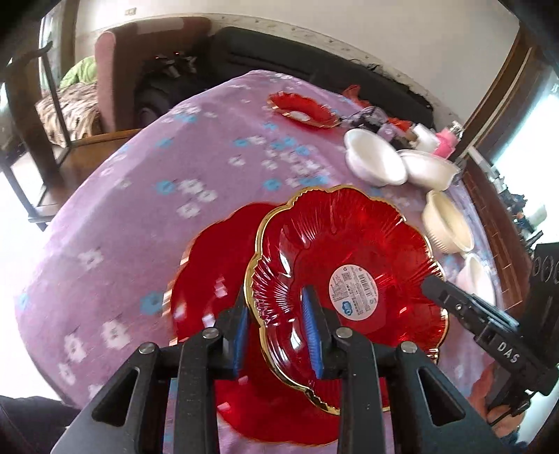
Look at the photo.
> Give me the range from the camera to the spot at pixel (216, 180).
approximately 0.244 m
> From the camera's point of view, which is nearer: the spot at pixel (321, 216) or the spot at pixel (284, 59)?
the spot at pixel (321, 216)
> What's the camera's distance to the spot at pixel (388, 167)?
approximately 0.360 m
> Relative to the camera, is the spot at pixel (262, 53) farther off than the spot at pixel (150, 72)?
yes
